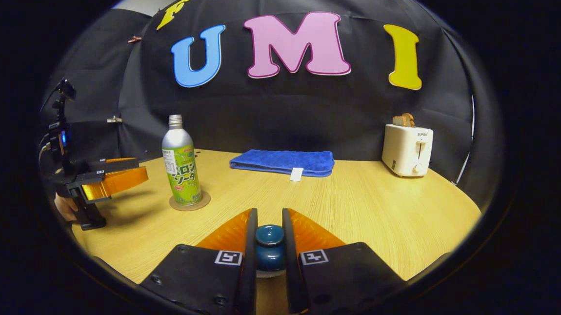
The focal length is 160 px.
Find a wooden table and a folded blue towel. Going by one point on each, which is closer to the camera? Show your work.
Wooden table: pixel (370, 207), depth ≈ 25.1 cm
Folded blue towel: pixel (282, 161), depth ≈ 57.5 cm
Depths: 25.1 < 57.5
Closer to the camera: wooden table
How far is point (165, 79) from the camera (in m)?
0.692
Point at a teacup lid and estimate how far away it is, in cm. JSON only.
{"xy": [269, 241], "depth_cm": 9.1}
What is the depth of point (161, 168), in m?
0.525
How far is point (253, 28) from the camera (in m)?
0.483
